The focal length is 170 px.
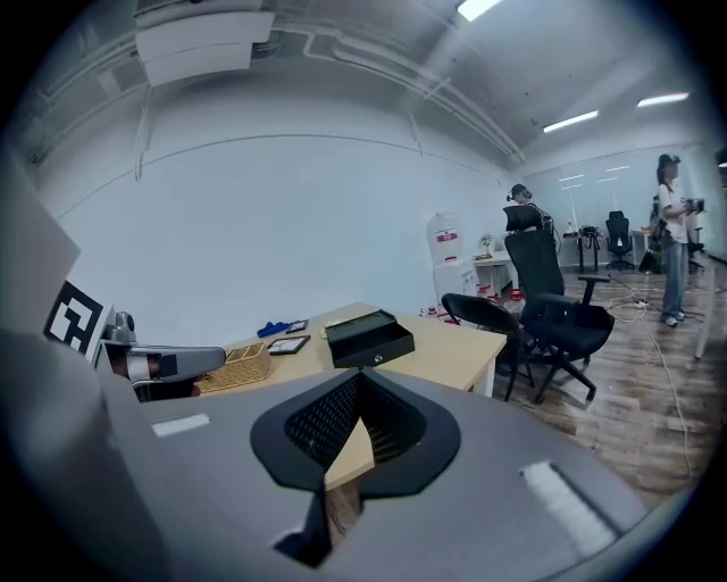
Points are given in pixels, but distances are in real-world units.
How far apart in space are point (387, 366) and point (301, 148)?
1.524m

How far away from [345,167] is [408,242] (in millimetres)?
837

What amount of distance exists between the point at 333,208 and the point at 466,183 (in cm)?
206.4

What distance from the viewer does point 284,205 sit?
103.6cm

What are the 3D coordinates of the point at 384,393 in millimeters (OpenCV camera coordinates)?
(11, 60, 85)

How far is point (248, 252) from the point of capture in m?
0.941

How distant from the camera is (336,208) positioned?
120.3cm

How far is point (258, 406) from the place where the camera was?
56 millimetres

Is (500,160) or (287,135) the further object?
(500,160)

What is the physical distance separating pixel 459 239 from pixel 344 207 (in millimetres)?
1067

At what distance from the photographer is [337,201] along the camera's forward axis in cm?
120.7

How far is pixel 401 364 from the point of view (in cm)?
43.3

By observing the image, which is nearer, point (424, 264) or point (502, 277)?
point (424, 264)

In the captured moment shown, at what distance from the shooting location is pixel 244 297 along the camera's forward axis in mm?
933

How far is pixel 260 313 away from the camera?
976 mm

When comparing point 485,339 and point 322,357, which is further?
point 322,357

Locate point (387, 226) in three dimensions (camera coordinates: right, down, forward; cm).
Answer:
(19.4, -50.0, 140.5)

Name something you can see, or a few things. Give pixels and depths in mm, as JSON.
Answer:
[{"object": "box", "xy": [368, 338], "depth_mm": 553}]
